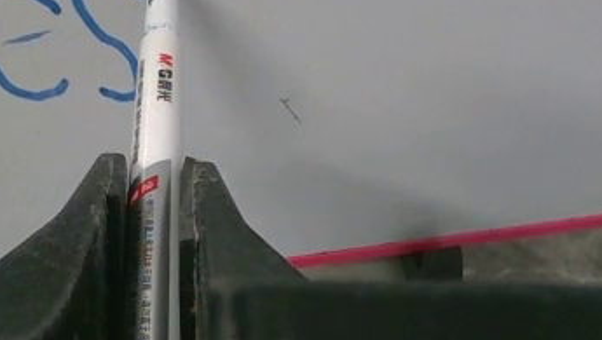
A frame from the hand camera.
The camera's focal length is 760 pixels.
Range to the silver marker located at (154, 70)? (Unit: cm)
Around 15.5 cm
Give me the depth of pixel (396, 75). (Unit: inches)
Around 8.9 in
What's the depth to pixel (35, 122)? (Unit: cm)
Around 21.1 cm
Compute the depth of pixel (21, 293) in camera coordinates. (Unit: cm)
Around 8.3 cm
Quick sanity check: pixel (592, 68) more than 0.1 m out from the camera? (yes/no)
Yes
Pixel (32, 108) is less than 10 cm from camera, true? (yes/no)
No
